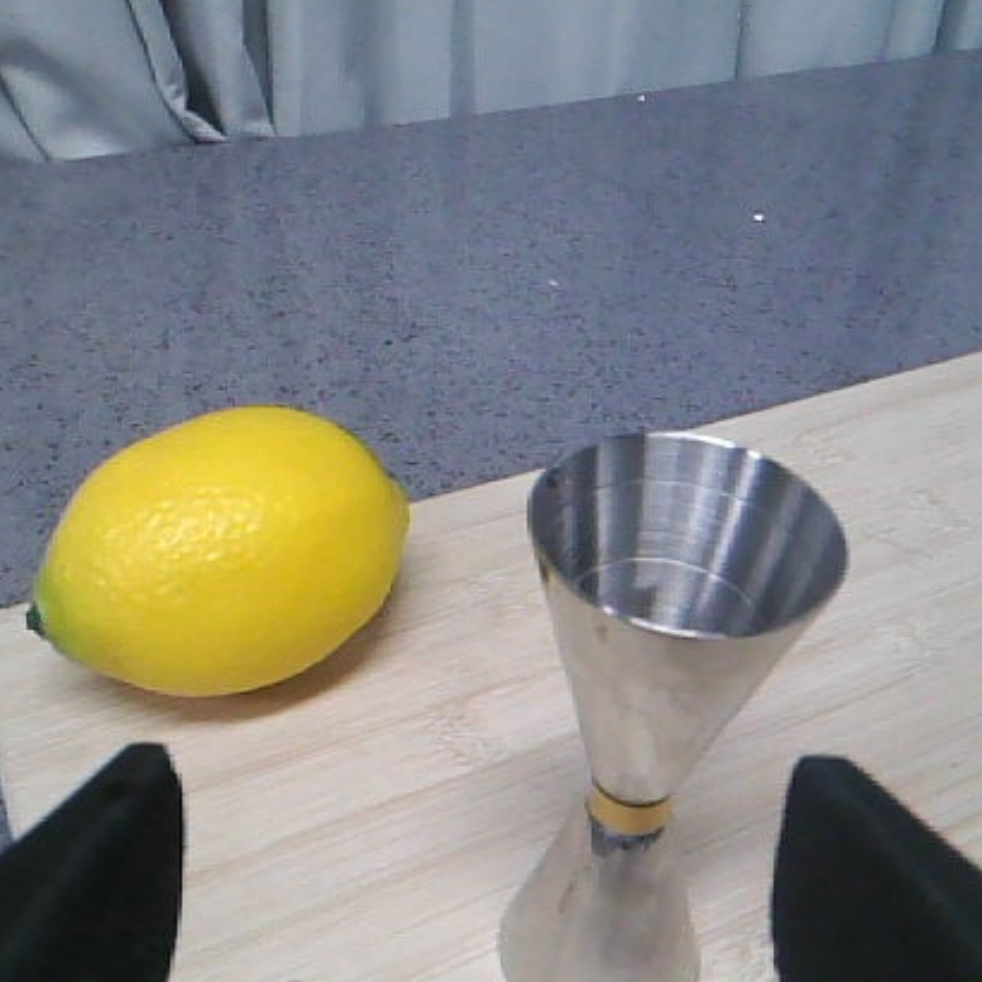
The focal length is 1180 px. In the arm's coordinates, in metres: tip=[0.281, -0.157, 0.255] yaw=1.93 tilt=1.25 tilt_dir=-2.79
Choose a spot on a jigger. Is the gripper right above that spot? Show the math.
Jigger: at (664, 712)
Spot straight below the gripper: below the picture
Offset right in the picture ≈ 0.029 m
Offset up in the picture ≈ 0.045 m
Picture right, in the arm's axes = (cos(yaw), sin(yaw)) = (cos(1.93), sin(1.93)) = (-0.352, 0.936)
Picture up, in the arm's axes = (-sin(yaw), cos(yaw)) = (-0.936, -0.352)
Move = offset right × picture right + offset up × picture up = 0.029 × (-0.352, 0.936) + 0.045 × (-0.936, -0.352) = (-0.052, 0.011) m
New position = tip + move = (0.281, -0.157) + (-0.052, 0.011) = (0.229, -0.146) m
Length of the move = √((-0.052)² + 0.011²) = 0.053 m
Lined up (within 0.02 m)? 0.053 ≥ 0.02, so no
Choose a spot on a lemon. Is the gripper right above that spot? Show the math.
Lemon: at (221, 549)
Spot straight below the gripper: below the picture
Offset right in the picture ≈ -0.053 m
Offset up in the picture ≈ 0.124 m
Picture right, in the arm's axes = (cos(yaw), sin(yaw)) = (cos(1.93), sin(1.93)) = (-0.352, 0.936)
Picture up, in the arm's axes = (-sin(yaw), cos(yaw)) = (-0.936, -0.352)
Move = offset right × picture right + offset up × picture up = -0.053 × (-0.352, 0.936) + 0.124 × (-0.936, -0.352) = (-0.097, -0.093) m
New position = tip + move = (0.281, -0.157) + (-0.097, -0.093) = (0.184, -0.250) m
Length of the move = √((-0.097)² + (-0.093)²) = 0.134 m
Lined up (within 0.02 m)? 0.134 ≥ 0.02, so no
